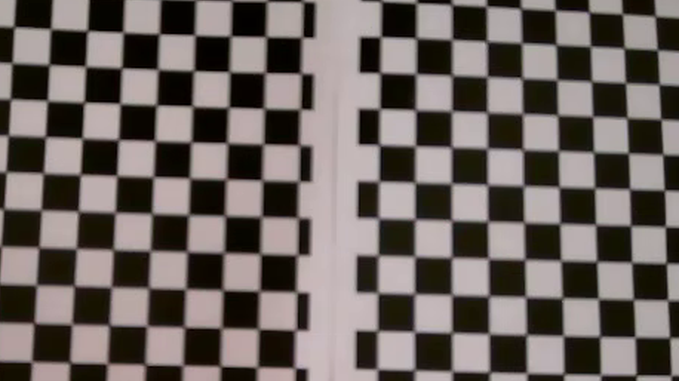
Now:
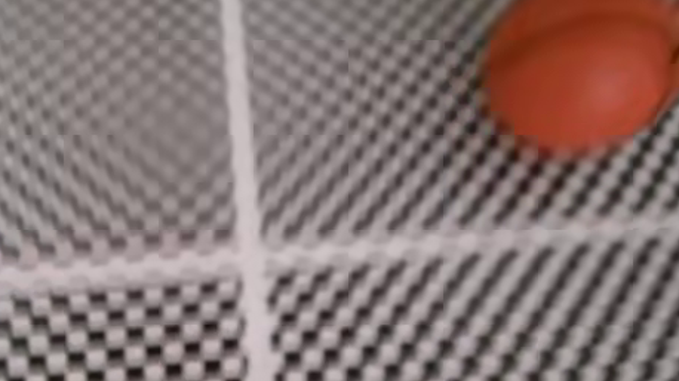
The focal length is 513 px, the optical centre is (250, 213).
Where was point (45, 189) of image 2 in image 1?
out of view
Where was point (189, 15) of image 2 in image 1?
out of view
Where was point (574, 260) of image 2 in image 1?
out of view
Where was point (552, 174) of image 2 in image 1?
out of view
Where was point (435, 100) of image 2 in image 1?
out of view
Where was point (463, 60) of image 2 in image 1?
out of view
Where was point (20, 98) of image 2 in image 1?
out of view
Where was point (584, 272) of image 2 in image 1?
out of view
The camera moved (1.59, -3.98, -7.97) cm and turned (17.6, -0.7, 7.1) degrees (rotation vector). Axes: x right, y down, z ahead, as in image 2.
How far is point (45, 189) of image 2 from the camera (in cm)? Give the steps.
In image 1: out of view, so can't triangulate
Depth by eye ≈ 19.5 cm
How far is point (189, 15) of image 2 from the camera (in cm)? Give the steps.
In image 1: out of view, so can't triangulate
Depth by eye ≈ 22.3 cm
